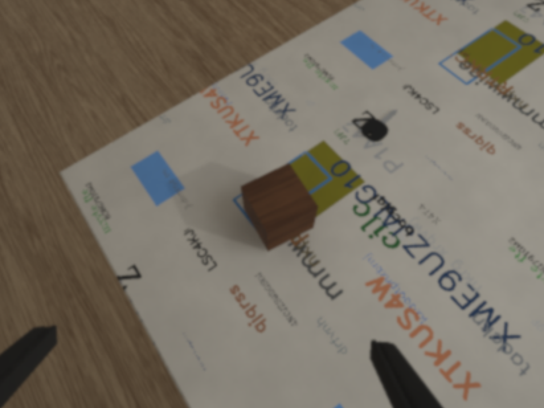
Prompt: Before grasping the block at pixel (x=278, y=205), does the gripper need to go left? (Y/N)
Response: N

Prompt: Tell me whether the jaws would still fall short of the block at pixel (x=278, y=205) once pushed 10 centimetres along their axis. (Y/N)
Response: Y

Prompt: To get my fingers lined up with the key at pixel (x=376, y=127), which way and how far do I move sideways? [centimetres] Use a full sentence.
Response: The arm's lateral step to align the jaws with the key at pixel (x=376, y=127) is 13.8 centimetres right.

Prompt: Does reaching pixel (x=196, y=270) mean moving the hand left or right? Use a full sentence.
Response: To reach pixel (x=196, y=270), the hand has to go left.

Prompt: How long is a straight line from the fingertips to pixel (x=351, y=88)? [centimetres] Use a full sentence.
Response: The distance from the fingertips to pixel (x=351, y=88) is 40.4 centimetres.

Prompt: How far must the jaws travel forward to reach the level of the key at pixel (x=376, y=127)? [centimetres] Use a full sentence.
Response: To be level with the key at pixel (x=376, y=127), the gripper must still advance 33.8 centimetres.

